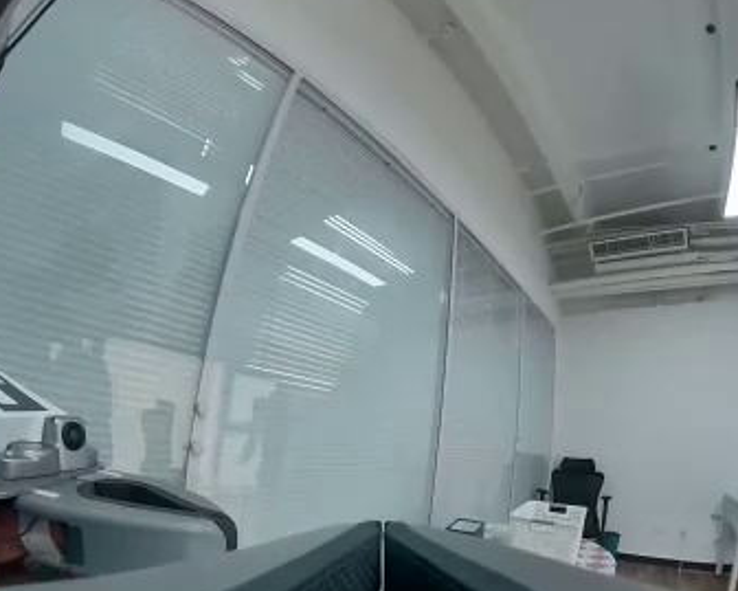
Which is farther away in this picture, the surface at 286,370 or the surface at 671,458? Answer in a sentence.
When the surface at 286,370 and the surface at 671,458 are compared by camera distance, the farther is the surface at 671,458.
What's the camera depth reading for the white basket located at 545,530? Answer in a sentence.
From the viewpoint of this photo, the white basket located at 545,530 is 0.8 m away.
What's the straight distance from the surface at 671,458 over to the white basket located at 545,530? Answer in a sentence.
The white basket located at 545,530 lies at a distance from the surface at 671,458 of about 2.7 m.
